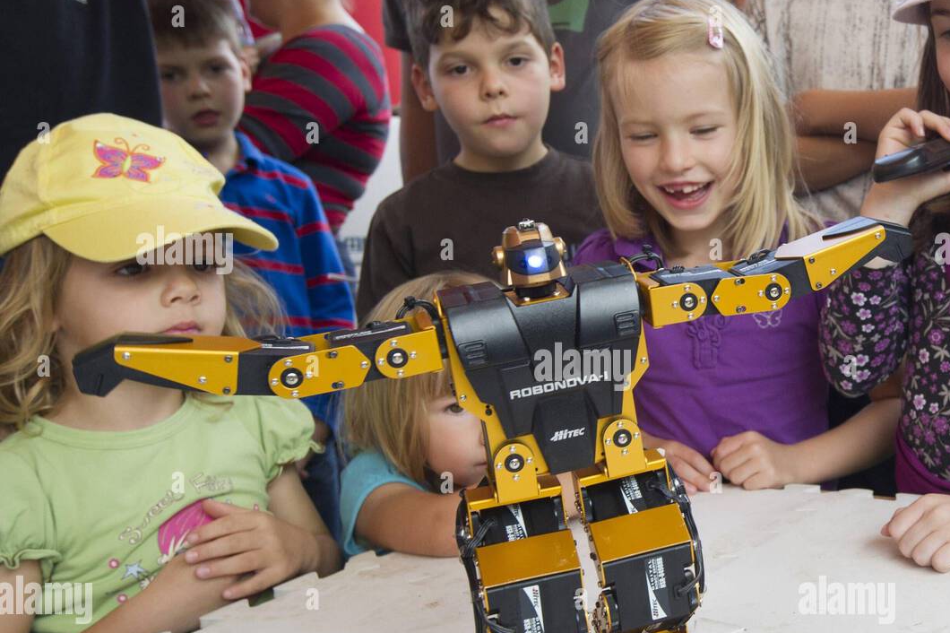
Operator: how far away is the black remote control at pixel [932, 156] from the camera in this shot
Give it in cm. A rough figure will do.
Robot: Approximately 118cm.
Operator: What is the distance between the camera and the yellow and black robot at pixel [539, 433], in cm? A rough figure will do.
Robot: I'd say 91cm.
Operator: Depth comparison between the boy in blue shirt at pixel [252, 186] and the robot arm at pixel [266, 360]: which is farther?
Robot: The boy in blue shirt, I'd say.
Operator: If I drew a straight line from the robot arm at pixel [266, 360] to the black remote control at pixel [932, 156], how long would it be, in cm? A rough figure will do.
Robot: 55cm
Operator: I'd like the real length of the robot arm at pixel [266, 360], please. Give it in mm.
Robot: About 201mm, I think.
